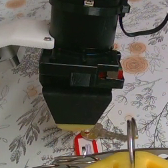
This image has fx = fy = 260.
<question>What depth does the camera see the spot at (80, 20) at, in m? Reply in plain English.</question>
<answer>The camera sees the spot at (80, 20) at a depth of 0.197 m.</answer>
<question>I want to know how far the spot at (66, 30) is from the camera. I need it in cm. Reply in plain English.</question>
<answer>The depth of the spot at (66, 30) is 20.4 cm.</answer>
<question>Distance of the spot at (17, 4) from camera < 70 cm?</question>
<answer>Yes</answer>
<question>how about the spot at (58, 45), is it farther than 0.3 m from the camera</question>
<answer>No</answer>
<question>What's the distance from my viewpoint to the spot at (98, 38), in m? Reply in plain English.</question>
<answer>The camera sees the spot at (98, 38) at a depth of 0.206 m.</answer>
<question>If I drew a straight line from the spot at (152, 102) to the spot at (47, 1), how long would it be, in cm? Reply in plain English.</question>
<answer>In the real scene, the spot at (152, 102) and the spot at (47, 1) are separated by 33.9 cm, point to point.</answer>
